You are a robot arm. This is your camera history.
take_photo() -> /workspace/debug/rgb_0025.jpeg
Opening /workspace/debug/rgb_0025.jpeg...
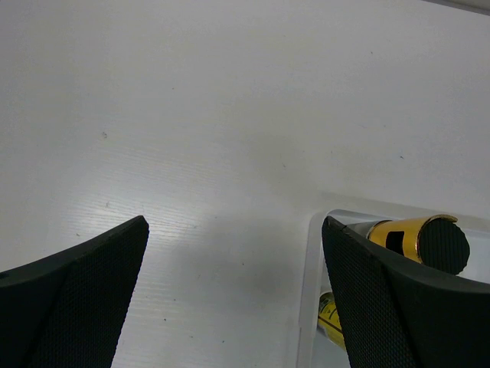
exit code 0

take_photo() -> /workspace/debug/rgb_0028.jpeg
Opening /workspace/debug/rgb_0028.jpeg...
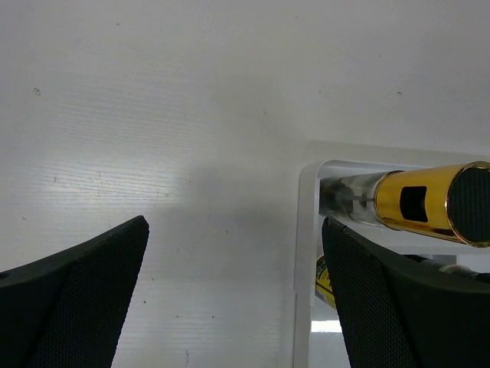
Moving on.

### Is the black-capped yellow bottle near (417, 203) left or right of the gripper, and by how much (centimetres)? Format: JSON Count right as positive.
{"right_cm": 10.2}

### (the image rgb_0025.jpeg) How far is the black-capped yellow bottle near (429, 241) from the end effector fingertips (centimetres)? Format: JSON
{"value_cm": 13.1}

